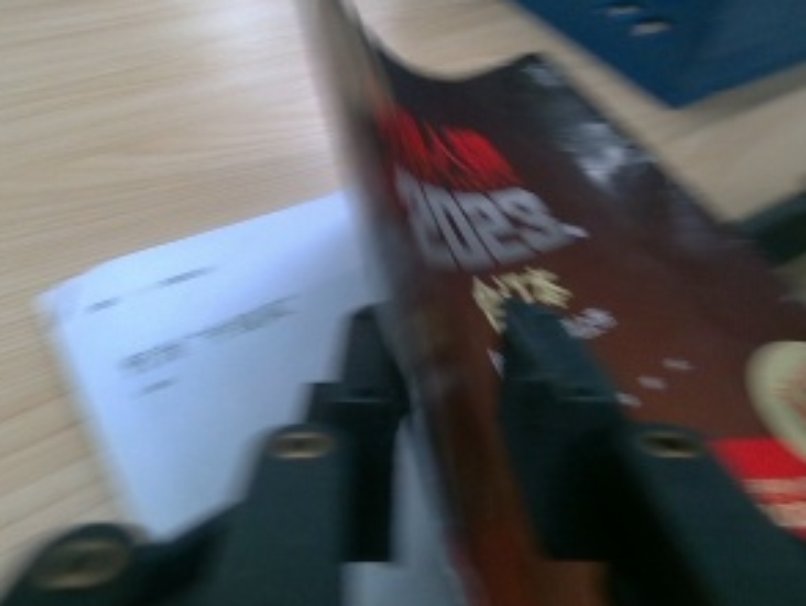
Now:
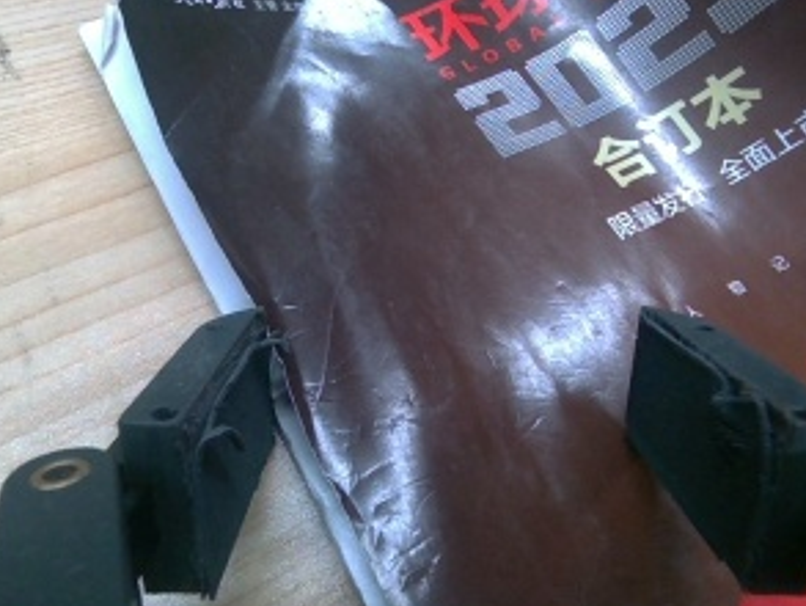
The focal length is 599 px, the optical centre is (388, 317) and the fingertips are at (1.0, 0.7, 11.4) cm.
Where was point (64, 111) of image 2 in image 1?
[12, 365]
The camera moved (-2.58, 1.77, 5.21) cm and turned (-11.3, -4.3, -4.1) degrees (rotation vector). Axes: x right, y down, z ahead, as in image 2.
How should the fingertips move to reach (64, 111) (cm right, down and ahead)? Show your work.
Same point in image 1: (12, 365)
Lens distortion: small
Corrected for the turn = (12, 365) rotated by (11.3, 4.3, 4.1) degrees = (71, 222)
Disparity in y = 222 - 111 = 111 px
Pixels from centre = 222 - 317 = -95 px
Depth = (focal length * move down - pixels from centre * move ahead) / disparity = (599 * 1.77 - (-95) * 5.21) / 111 = (1060.23 - (-494.95)) / 111 = 1555.18 / 111 = 14.0 cm
Right of the camera = (x - centre x) * depth / focal length = (64 - 388) * 14.0 / 599 = -7.6 cm
Down from the camera = (y - centre y) * depth / focal length = (111 - 317) * 14.0 / 599 = -4.8 cm
From the fingertips = (right, down, depth) - fingertips = (-7.6, -4.8, 14.0) - (1.0, 0.7, 11.4) = (-8.6, -5.5, 2.6) cm
Between the fingers? no
